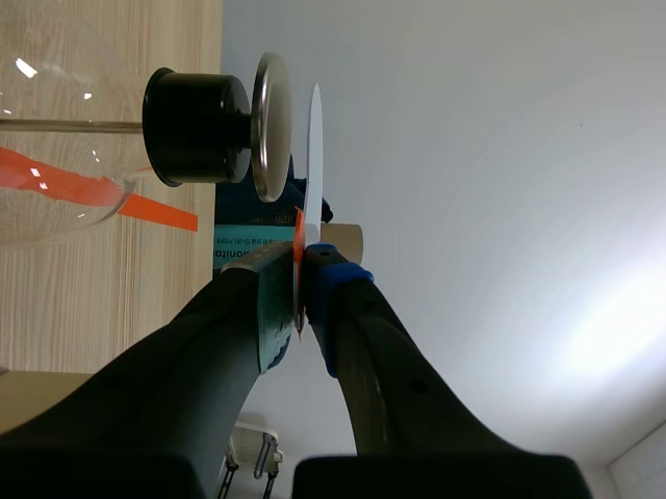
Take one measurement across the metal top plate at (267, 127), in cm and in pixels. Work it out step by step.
Physical span ≈ 4.7 cm
Edges: (268, 202), (273, 53)
Span in the image = sqrt((273 - 268)^2 + (202 - 53)^2) = 149 px
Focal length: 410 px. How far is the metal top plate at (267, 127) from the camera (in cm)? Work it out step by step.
Depth = focal length * physical span / span in the image = 410 * 4.7 / 149 = 12.9 cm
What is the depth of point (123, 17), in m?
0.31
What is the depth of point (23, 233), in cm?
21.9
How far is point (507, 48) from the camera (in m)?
0.83
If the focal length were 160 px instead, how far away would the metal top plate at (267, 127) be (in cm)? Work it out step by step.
Depth = focal length * physical span / span in the image = 160 * 4.7 / 149 = 5.0 cm
